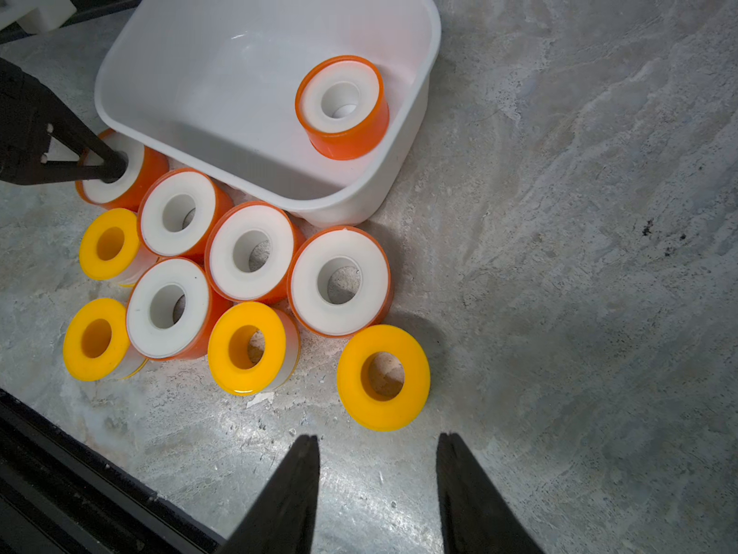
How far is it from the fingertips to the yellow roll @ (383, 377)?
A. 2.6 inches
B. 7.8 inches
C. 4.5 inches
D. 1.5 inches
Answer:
C
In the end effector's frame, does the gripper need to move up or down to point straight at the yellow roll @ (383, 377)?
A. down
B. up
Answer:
A
